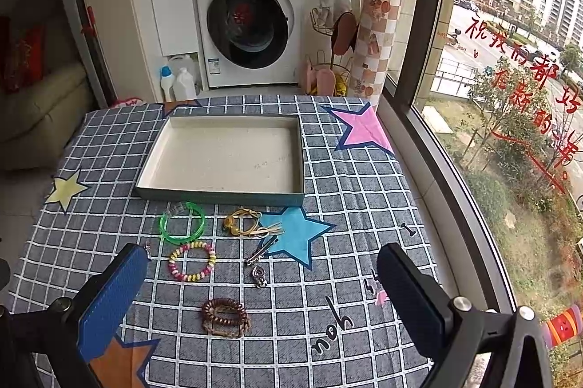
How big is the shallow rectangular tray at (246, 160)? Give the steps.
Real size ≈ 30.5 cm
Opposite edges: (146, 159), (303, 160)
Size in the image = sqrt((303 - 146)^2 + (160 - 159)^2) = 157 px
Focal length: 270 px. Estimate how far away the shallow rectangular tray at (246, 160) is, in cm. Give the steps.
Depth = focal length * real size / size in the image = 270 * 30.5 / 157 = 52.5 cm
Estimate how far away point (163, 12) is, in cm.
133.4
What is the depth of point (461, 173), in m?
0.96
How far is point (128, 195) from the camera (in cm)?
47.5
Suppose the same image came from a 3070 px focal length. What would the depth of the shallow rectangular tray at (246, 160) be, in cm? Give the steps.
Depth = focal length * real size / size in the image = 3070 * 30.5 / 157 = 596.4 cm
